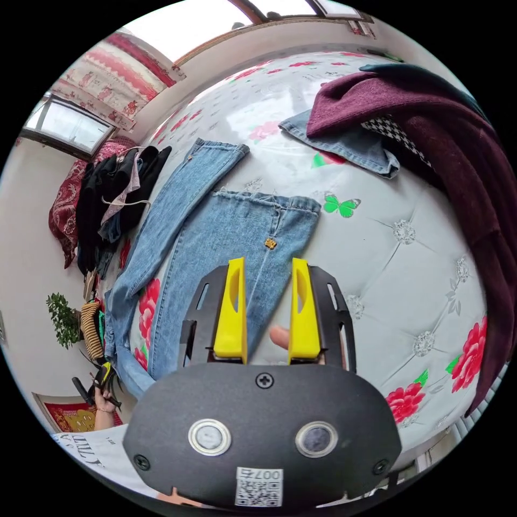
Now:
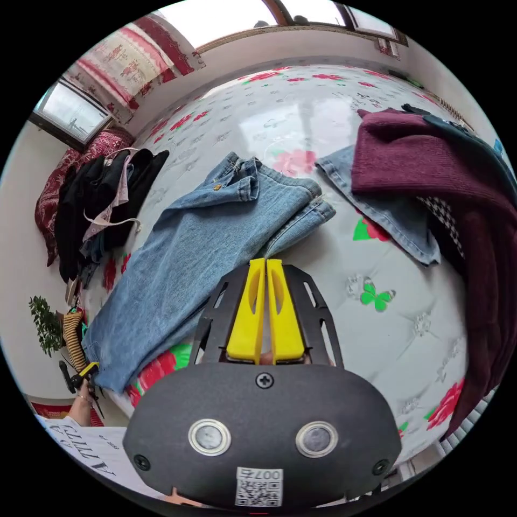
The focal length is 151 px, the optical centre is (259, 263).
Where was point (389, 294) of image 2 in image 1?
[354, 202]
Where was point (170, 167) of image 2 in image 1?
[174, 157]
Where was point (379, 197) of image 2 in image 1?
[331, 135]
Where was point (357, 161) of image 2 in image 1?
[312, 116]
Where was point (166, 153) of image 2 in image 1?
[169, 148]
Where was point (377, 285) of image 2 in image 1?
[339, 196]
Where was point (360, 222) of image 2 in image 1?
[317, 155]
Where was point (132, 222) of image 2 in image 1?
[145, 203]
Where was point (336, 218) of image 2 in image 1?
[296, 157]
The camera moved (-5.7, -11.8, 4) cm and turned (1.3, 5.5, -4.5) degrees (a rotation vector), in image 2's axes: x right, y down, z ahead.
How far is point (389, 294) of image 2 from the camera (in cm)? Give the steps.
Match in image 1: (354, 202)
Lens distortion: too large to triangulate
Depth by eye ~ 16.3 cm
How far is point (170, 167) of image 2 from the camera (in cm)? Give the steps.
Match in image 1: (174, 157)
Lens distortion: too large to triangulate
Depth by eye ~ 41.9 cm
